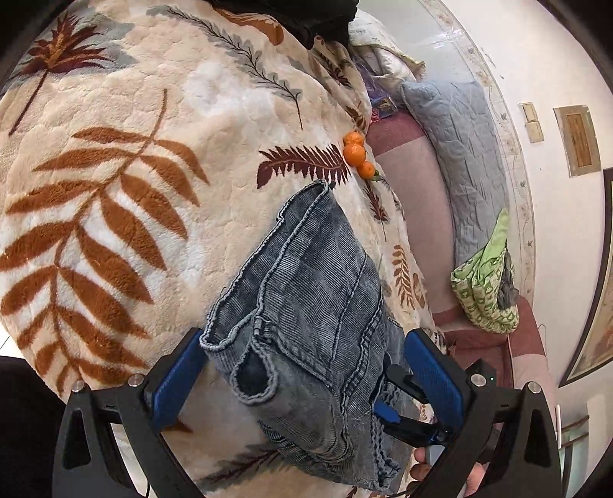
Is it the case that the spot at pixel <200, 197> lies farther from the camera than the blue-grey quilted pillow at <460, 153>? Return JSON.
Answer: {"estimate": false}
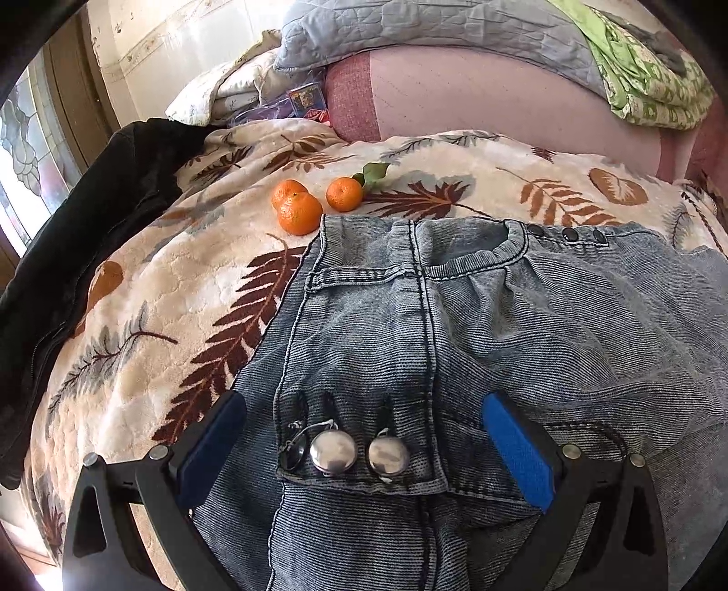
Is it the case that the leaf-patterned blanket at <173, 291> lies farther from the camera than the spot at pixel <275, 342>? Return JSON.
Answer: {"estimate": true}
